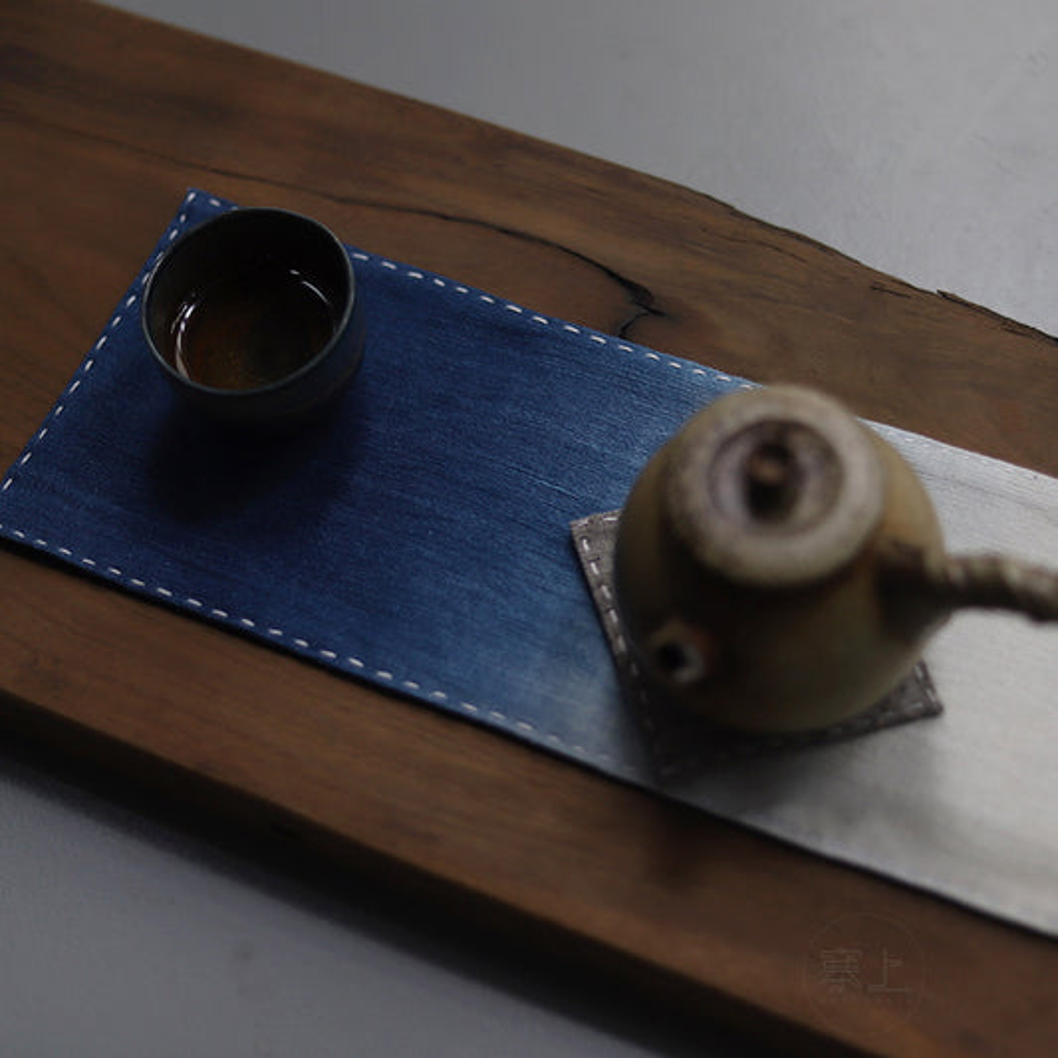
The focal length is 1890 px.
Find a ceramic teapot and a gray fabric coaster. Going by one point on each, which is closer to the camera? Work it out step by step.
Ceramic teapot: at (793, 564), depth ~ 49.0 cm
Gray fabric coaster: at (687, 729), depth ~ 57.2 cm
Comparison: 49.0 < 57.2
Closer to the camera: ceramic teapot
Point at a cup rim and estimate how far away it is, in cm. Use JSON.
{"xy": [284, 378], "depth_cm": 58.7}
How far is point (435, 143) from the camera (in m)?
0.68
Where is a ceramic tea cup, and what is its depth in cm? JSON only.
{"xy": [255, 316], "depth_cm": 61.7}
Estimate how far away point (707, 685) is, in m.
0.52
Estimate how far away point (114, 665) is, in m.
0.60
